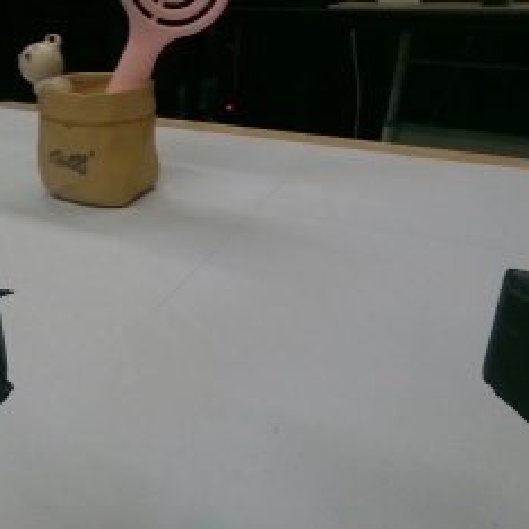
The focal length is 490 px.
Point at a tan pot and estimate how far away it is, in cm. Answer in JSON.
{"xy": [98, 163], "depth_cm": 31.6}
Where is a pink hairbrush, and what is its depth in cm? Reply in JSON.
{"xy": [152, 37], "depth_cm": 30.7}
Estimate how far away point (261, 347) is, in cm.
20.8
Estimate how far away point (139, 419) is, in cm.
17.7
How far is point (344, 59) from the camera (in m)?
1.588
